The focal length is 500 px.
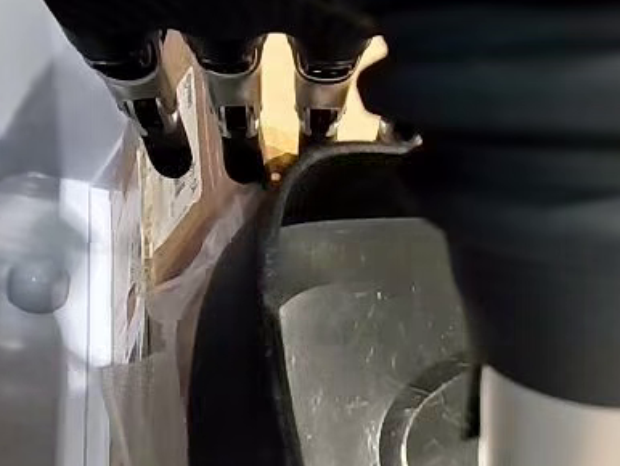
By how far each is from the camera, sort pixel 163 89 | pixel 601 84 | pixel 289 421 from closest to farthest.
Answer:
1. pixel 601 84
2. pixel 289 421
3. pixel 163 89

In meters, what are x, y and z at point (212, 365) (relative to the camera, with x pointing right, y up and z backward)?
(-0.025, -0.034, -0.125)

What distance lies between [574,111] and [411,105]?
0.055 feet

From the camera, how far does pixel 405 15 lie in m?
0.058

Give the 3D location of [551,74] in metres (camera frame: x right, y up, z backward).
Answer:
(0.022, 0.014, -0.051)

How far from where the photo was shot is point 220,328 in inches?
5.00

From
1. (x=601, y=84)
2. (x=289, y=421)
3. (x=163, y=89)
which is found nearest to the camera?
(x=601, y=84)

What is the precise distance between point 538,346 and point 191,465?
0.094m

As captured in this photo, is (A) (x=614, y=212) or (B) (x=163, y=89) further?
(B) (x=163, y=89)

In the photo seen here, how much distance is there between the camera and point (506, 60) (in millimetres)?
53

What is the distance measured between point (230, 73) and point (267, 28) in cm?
6.0

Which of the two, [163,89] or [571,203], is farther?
[163,89]

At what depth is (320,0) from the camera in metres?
0.070

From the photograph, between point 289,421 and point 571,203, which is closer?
point 571,203

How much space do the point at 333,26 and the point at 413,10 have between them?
0.051m

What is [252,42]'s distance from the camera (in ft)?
0.463

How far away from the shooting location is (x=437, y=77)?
2.27 inches

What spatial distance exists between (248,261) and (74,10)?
2.51 inches

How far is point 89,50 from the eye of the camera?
115mm

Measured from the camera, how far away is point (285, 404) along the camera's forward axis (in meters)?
0.100

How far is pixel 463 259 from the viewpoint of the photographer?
0.063 m

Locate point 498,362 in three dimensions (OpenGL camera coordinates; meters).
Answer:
(0.025, -0.017, -0.067)

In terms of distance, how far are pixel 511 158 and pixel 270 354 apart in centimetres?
6.7
